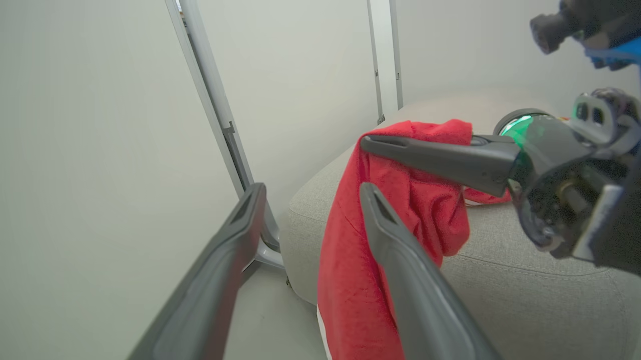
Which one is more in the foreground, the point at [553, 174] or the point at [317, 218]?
the point at [553, 174]
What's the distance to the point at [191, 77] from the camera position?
~594 mm
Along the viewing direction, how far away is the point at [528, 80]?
~971 mm
